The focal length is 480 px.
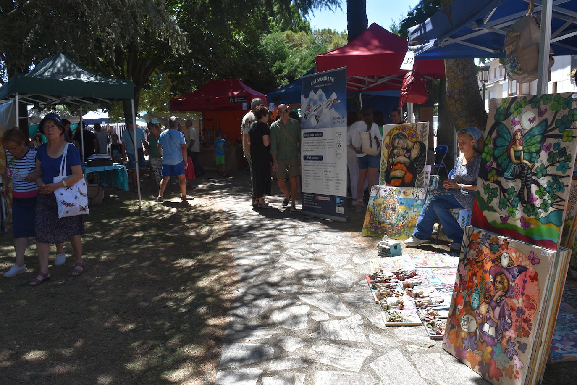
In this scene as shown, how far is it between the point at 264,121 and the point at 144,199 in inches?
163

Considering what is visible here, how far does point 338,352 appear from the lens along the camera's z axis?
3527 millimetres

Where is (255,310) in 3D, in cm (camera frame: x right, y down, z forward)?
(-30, 107, 440)

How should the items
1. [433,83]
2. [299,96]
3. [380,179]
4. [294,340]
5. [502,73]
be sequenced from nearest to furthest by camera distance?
1. [294,340]
2. [380,179]
3. [299,96]
4. [433,83]
5. [502,73]

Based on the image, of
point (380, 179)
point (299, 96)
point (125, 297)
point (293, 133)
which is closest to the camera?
point (125, 297)

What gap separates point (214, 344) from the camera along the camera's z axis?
12.3ft

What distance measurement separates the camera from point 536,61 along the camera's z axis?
3.88m

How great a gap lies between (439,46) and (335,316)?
158 inches

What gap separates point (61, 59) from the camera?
888 centimetres

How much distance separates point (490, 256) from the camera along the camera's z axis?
3088 millimetres

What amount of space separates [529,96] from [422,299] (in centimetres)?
209

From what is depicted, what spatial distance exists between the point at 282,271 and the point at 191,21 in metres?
16.5

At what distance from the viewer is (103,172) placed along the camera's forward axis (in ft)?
36.6

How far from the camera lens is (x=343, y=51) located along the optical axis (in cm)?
931

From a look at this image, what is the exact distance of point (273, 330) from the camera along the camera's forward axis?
3.96 meters

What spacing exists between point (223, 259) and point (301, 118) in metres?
3.21

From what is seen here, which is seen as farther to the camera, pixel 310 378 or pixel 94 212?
pixel 94 212

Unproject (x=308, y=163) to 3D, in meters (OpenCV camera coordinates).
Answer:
(0.34, -0.49, 8.23)

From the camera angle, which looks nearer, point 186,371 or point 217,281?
point 186,371

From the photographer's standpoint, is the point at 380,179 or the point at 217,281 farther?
the point at 380,179

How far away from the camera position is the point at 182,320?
4277mm

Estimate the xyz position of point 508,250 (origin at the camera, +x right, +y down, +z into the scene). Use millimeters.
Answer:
(1341, 352, 2951)

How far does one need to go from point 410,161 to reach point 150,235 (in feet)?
13.5
